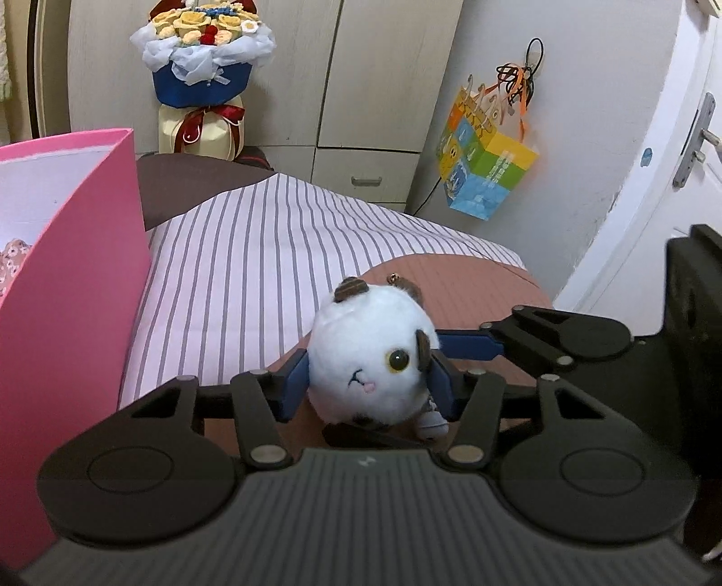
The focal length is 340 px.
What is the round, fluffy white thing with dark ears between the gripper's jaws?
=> It is a small stuffed animal toy.
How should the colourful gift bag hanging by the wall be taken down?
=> Lift it gently by its handles so that it doesn't tear.
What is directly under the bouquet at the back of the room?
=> A cream box with a dark red ribbon
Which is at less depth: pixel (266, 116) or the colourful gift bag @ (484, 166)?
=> colourful gift bag @ (484, 166)
